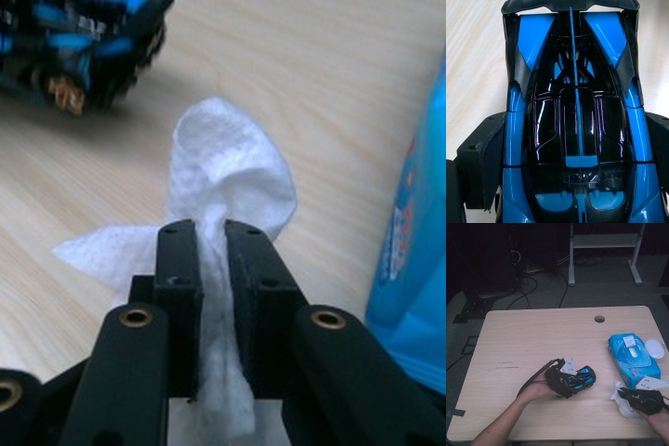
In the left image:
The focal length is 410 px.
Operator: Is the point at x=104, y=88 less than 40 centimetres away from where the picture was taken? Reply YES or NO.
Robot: YES
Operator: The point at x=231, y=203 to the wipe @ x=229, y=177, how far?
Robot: Approximately 0.9 centimetres
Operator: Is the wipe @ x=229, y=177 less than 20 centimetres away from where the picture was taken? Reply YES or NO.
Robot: YES
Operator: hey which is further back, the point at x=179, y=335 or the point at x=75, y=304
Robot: The point at x=75, y=304
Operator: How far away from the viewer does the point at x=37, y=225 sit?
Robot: Approximately 16.4 centimetres
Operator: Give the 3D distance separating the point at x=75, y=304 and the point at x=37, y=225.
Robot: Approximately 4.2 centimetres
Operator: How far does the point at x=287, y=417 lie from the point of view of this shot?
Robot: Approximately 7.4 centimetres
